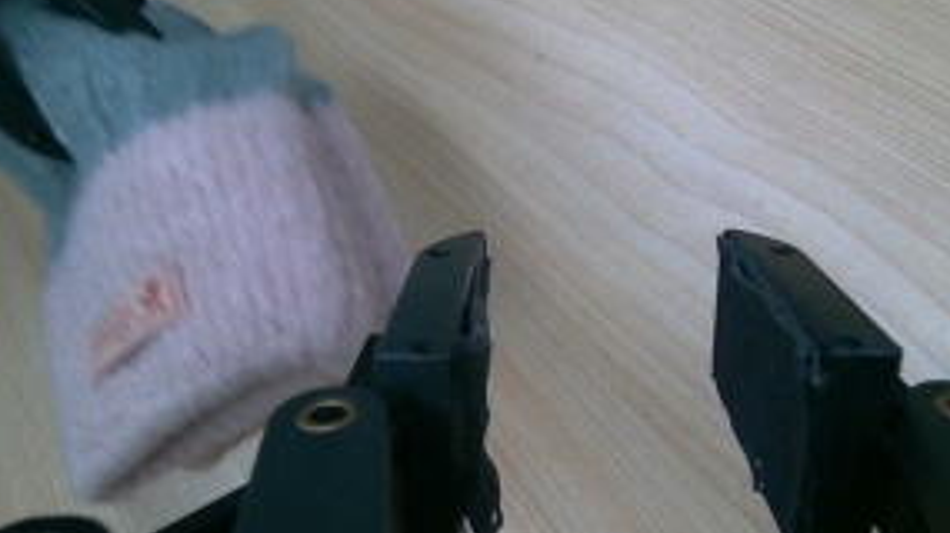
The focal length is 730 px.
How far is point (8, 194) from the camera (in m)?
0.269
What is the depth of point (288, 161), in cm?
14.7
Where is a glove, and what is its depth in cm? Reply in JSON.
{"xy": [231, 258], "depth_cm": 13.8}
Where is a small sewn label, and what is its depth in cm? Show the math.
Position in the image: (151, 304)
Edges: (94, 354), (181, 282)
Apparent span = √((181 − 94)² + (354 − 282)²) = 113 px
Physical span ≈ 2.1 cm
Distance = focal length × physical span / apparent span = 730 × 2.1 / 113 = 13.6 cm
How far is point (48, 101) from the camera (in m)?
0.151
